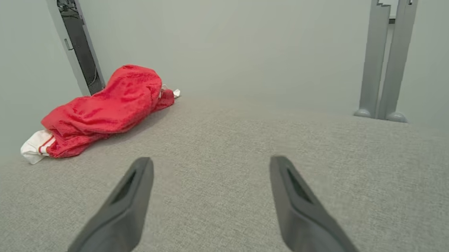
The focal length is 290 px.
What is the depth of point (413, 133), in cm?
35.2
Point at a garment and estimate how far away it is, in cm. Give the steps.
Pixel: (99, 113)
Opposite edges: (24, 158), (160, 77)
Size in pixels = √((160 − 24)² + (158 − 77)²) = 158 px
Actual size ≈ 24.6 cm
Distance = focal length × actual size ÷ size in pixels = 290 × 24.6 ÷ 158 = 45.2 cm
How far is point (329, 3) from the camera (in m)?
0.620
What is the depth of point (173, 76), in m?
0.977
